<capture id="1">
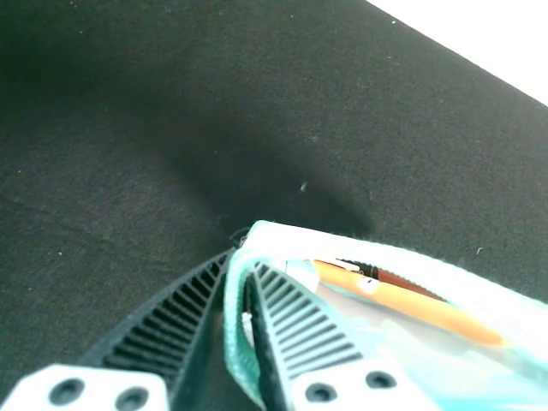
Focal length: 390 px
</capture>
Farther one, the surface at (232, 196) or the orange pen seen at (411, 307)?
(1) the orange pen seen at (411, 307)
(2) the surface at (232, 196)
(2) the surface at (232, 196)
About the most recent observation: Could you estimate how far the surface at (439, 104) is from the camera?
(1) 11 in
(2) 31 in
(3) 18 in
(1) 11 in
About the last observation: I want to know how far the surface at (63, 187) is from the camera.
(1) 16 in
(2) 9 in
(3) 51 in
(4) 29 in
(2) 9 in
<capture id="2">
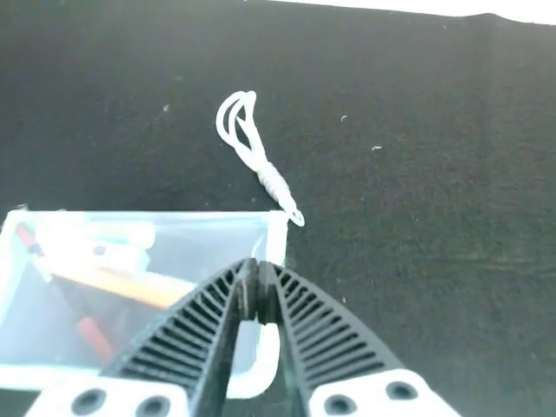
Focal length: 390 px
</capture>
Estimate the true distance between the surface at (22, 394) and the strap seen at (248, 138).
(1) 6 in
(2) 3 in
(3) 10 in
(3) 10 in
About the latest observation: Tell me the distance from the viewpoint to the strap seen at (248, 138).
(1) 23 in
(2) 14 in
(2) 14 in
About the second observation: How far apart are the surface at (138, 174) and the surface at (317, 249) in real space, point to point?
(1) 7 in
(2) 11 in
(1) 7 in
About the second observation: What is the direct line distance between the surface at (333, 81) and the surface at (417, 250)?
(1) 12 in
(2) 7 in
(2) 7 in
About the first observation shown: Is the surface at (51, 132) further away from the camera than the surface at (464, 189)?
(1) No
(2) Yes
(1) No
